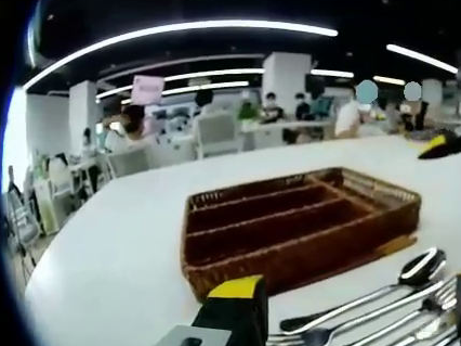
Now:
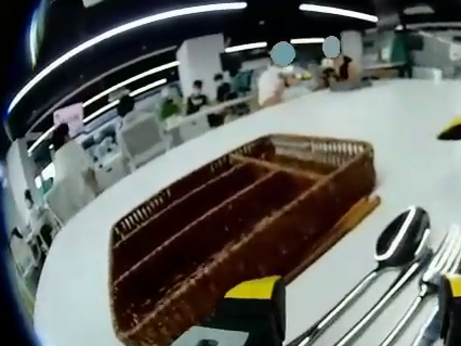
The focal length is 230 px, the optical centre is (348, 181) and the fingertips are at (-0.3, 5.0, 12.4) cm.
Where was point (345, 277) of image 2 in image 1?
[370, 283]
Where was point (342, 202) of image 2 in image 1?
[386, 234]
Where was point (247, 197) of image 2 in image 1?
[312, 212]
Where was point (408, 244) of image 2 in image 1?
[424, 272]
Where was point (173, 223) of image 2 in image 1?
[245, 213]
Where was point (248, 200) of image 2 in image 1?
[312, 214]
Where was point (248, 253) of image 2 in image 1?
[303, 249]
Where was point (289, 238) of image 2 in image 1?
[338, 248]
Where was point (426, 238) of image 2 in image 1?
[439, 271]
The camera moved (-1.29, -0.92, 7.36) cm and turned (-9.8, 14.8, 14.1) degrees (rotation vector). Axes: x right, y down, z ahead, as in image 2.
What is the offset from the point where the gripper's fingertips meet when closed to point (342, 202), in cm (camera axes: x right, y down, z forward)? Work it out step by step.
In image 1: (386, 234)
Lens distortion: too large to triangulate
Estimated depth ~ 24.9 cm
Right of the camera = (x - centre x) * depth / focal length = (342 - 348) * 24.9 / 230 = -0.6 cm
Down from the camera = (y - centre y) * depth / focal length = (202 - 181) * 24.9 / 230 = 2.3 cm
From the fingertips = (right, down, depth) - fingertips = (-0.6, 2.3, 24.9) - (-0.3, 5.0, 12.4) = (-0.3, -2.7, 12.5) cm
Would the fingertips close on that exact spot? no
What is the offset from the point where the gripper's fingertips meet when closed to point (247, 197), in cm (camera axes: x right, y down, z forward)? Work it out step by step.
In image 1: (312, 212)
Lens distortion: small
Without the rotation = (312, 212) rotated by (9.8, -14.8, -14.1) degrees = (253, 189)
Parallax in y = 189 - 197 = -8 px, too small to triangulate
Estimated depth ~ 24.3 cm
Right of the camera ~ -11.6 cm
Down from the camera ~ 1.8 cm
From the fingertips = (right, down, depth) - fingertips = (-11.6, 1.8, 24.3) - (-0.3, 5.0, 12.4) = (-11.3, -3.2, 11.9) cm
Would the fingertips close on that exact spot? no
